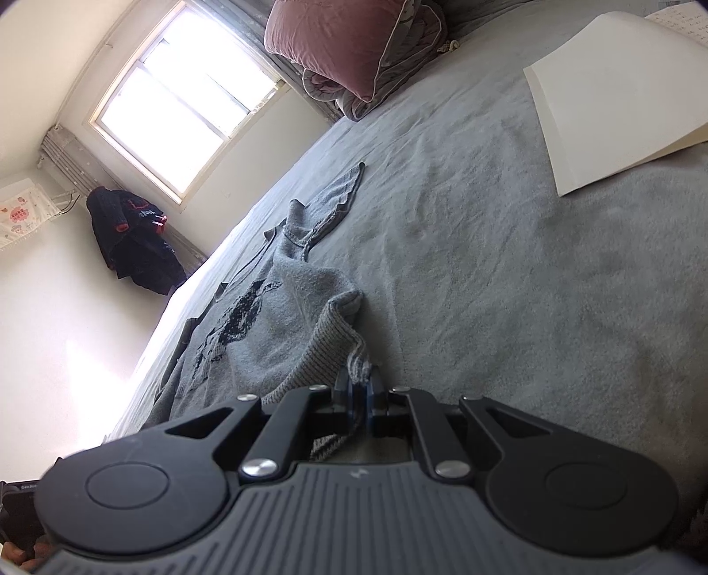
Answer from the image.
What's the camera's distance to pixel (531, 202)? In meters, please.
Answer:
I'd estimate 0.143 meters.
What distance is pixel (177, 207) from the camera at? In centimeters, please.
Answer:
It's 244.8 centimeters away.
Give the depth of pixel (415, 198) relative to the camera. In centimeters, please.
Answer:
24.6 centimeters, roughly.
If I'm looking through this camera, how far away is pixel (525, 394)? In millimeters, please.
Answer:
I'd say 92 millimeters.
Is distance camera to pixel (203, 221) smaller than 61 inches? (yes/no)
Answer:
No.
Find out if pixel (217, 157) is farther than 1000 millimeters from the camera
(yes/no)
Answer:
Yes.
